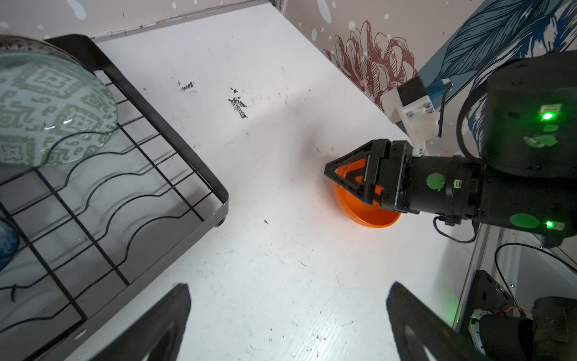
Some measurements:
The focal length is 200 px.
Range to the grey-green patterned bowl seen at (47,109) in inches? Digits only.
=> 9.5
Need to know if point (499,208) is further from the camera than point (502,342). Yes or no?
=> No
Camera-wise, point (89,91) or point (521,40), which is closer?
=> point (89,91)
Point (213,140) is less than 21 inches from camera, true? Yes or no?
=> Yes
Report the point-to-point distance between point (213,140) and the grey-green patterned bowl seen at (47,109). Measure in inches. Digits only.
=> 7.5
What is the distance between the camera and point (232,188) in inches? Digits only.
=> 12.0
